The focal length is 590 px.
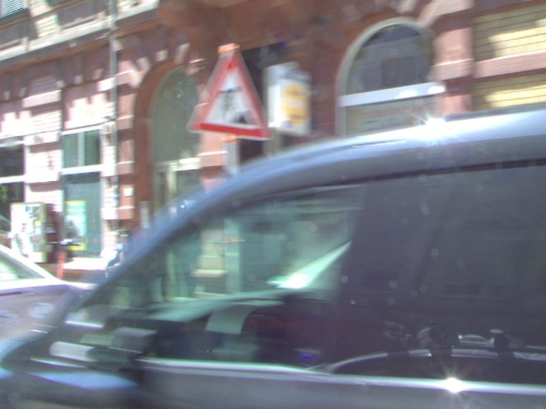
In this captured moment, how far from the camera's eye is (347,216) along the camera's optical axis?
1582mm

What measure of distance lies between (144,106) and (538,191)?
9.89 m

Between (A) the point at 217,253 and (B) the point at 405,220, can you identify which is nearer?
(B) the point at 405,220

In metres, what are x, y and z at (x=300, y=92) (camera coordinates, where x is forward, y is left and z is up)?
(7.62, -0.38, 1.37)

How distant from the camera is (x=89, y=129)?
428 inches

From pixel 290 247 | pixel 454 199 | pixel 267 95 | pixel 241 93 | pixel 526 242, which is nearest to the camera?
pixel 526 242

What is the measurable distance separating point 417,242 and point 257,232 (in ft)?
1.64

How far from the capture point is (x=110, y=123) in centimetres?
1026

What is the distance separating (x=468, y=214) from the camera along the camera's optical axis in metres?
1.33

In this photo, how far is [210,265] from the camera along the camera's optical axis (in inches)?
69.2

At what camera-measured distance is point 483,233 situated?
1.27 m

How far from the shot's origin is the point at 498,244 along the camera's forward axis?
1293mm

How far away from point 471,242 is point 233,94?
8098mm

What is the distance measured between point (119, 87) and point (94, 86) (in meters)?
0.88

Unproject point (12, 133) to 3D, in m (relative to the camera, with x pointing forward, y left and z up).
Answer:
(12.75, 5.01, 1.34)

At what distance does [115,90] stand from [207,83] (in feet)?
16.3

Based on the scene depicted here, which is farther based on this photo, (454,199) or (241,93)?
(241,93)

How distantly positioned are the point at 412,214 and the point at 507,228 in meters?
0.24

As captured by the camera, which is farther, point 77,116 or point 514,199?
point 77,116

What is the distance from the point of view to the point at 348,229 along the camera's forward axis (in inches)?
60.7

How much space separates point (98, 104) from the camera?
426 inches

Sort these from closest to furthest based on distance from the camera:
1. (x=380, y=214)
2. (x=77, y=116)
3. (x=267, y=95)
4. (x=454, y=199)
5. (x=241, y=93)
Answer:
(x=454, y=199), (x=380, y=214), (x=267, y=95), (x=241, y=93), (x=77, y=116)

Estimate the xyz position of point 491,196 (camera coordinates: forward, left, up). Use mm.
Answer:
(1320, -510, 18)
